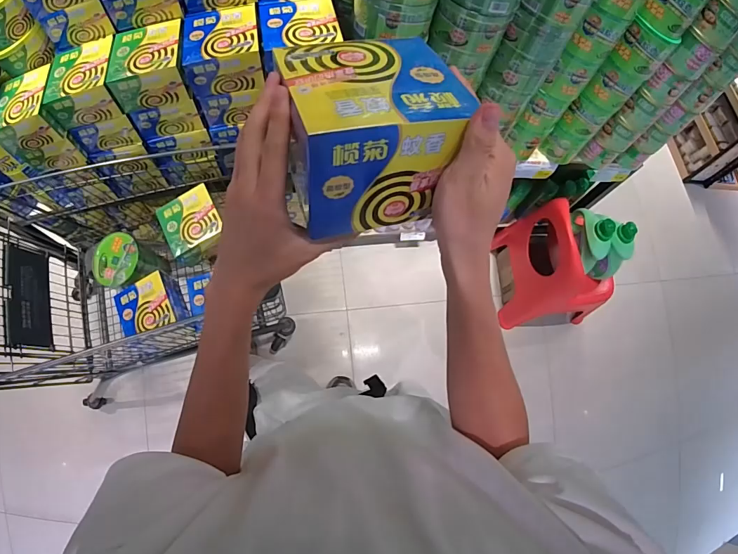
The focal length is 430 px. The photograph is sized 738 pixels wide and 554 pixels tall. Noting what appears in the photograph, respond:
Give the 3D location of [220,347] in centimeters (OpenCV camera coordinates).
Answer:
(-12.9, 6.1, 35.8)

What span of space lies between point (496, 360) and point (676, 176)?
7.737 ft

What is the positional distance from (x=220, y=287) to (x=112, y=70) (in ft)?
1.81

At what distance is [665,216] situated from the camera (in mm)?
1865

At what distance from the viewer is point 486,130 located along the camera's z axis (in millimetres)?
278

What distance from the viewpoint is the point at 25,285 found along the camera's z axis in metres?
0.80

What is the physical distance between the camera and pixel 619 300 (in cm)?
169.6

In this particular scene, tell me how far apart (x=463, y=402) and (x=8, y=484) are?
1858 mm

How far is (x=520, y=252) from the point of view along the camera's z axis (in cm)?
140.0

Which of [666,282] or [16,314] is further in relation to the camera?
[666,282]

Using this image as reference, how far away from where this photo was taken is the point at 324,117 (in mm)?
265

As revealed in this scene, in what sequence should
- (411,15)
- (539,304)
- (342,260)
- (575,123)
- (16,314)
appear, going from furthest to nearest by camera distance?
1. (342,260)
2. (539,304)
3. (575,123)
4. (16,314)
5. (411,15)

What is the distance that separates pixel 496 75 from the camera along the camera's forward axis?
0.79m

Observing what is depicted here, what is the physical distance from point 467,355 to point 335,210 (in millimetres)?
171

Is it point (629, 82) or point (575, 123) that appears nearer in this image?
point (629, 82)

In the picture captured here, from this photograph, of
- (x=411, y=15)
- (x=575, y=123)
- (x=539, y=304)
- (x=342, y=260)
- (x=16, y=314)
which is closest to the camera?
(x=411, y=15)

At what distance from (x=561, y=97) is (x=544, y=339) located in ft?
3.40

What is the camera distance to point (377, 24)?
616 millimetres

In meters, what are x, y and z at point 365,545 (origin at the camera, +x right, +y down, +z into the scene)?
(0.003, 0.174, 0.245)

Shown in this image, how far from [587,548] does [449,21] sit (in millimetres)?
731

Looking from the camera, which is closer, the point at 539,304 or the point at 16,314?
the point at 16,314

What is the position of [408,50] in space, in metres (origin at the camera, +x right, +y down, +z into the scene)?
(0.039, -0.192, 0.334)

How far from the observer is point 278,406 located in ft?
2.04
